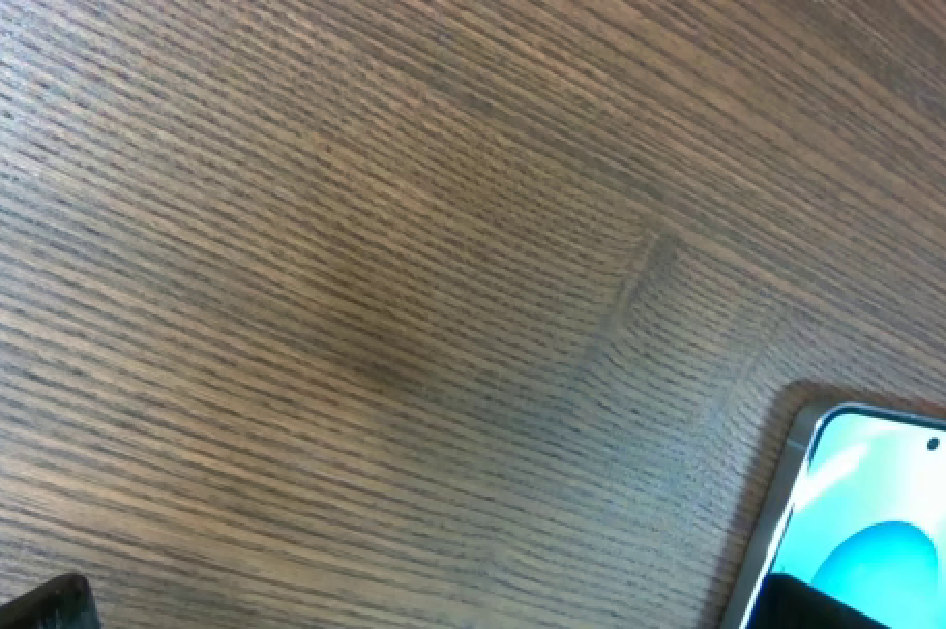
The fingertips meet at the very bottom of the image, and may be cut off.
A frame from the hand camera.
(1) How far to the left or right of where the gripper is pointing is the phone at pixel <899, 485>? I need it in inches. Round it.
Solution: right: 4
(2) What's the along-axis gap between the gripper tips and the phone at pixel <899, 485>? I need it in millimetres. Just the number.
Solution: 61
